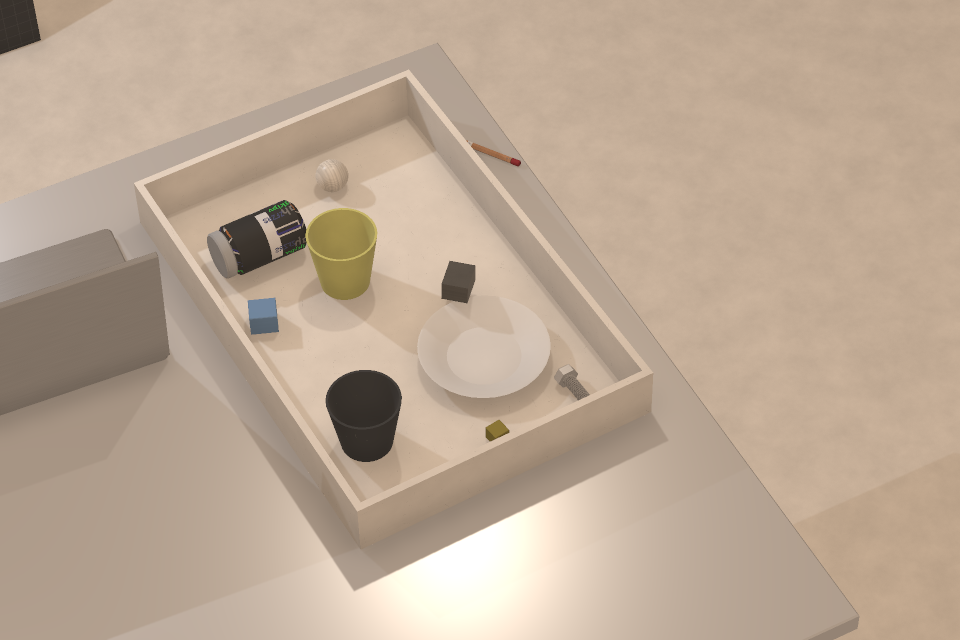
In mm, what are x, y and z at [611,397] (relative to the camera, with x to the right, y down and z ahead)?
(156, 92, 3144)

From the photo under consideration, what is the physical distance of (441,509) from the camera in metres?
3.118

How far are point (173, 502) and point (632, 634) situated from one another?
0.569 meters

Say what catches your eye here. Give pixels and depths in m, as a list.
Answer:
- cup (342,251): 3.355 m

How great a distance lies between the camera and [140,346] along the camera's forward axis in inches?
127.15

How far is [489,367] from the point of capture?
325.2cm

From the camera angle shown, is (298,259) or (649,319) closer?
(298,259)

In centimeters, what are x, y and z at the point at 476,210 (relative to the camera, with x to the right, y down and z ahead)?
(-0.5, -14.1, 342.7)

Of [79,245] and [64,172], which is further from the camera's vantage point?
[64,172]

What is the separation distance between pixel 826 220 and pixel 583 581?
142.4cm

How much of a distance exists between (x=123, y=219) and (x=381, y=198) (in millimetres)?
335

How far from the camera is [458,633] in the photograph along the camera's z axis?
118.47 inches

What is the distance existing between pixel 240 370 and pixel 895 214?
1.464 meters

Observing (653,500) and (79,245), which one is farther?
(79,245)

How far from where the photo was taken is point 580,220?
4332mm

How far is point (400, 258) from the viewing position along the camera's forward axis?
3.375m

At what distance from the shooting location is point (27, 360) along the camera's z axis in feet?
10.348

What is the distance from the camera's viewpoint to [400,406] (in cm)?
312.0
